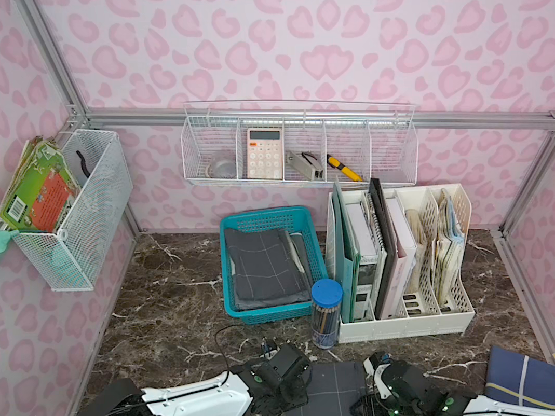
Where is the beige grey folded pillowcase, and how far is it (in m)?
(297, 241), 1.156 m
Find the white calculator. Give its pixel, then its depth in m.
(265, 147), 0.964 m
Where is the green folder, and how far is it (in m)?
(350, 261), 0.750 m
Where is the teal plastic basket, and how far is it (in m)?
(242, 220), 1.140 m
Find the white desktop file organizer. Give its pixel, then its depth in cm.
(401, 258), 76.2 cm
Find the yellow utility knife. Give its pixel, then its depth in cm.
(335, 163), 100.4 cm
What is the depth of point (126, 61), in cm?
88.2
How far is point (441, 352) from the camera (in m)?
0.963
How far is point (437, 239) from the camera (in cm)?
85.9
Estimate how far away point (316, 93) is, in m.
0.945
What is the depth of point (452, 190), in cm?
96.3
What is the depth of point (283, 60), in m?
0.890
